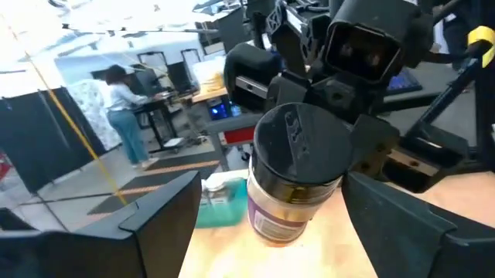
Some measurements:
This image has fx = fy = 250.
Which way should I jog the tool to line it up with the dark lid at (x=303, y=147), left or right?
right
